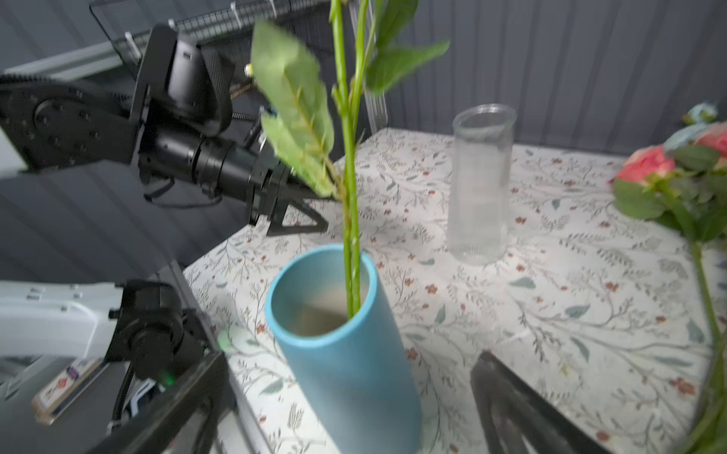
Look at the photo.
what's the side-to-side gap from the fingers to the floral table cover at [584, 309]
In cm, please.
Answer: Right by 28.6 cm
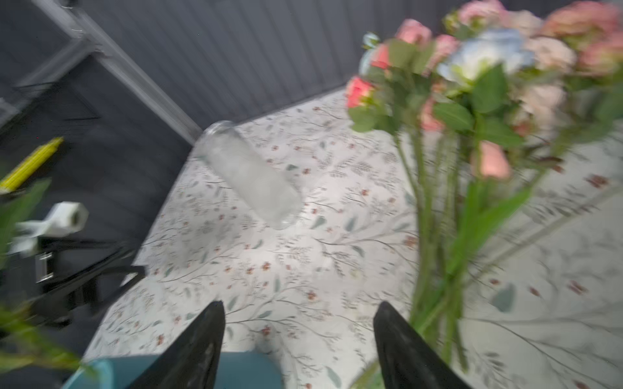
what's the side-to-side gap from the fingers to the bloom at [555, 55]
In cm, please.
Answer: Right by 31.8 cm
